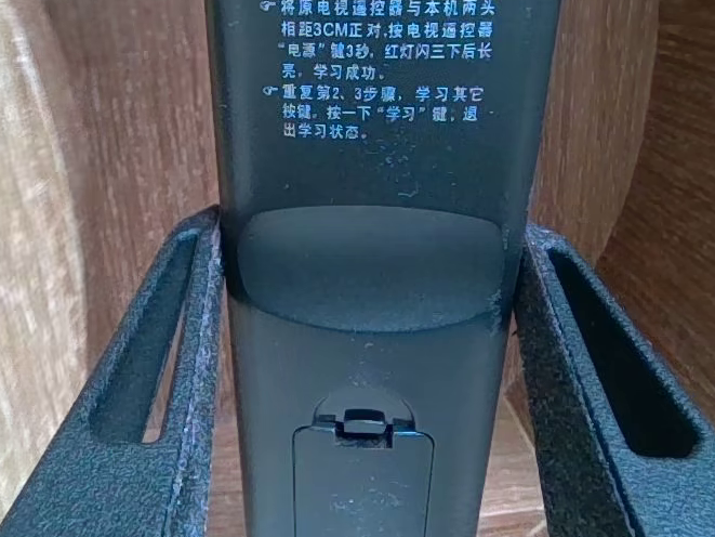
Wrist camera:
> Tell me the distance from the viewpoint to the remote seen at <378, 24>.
9.5 cm.
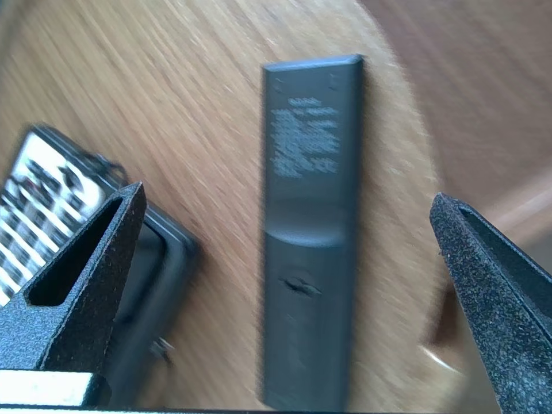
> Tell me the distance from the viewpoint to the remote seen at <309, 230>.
18.2 cm.
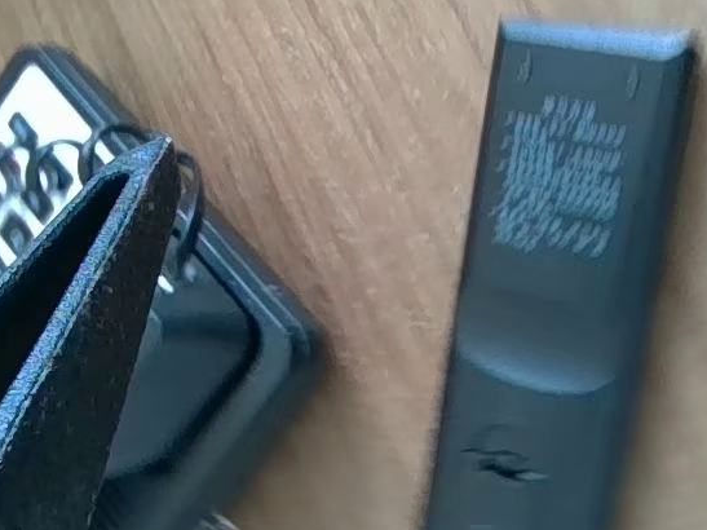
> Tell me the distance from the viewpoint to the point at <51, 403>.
9.1 cm.
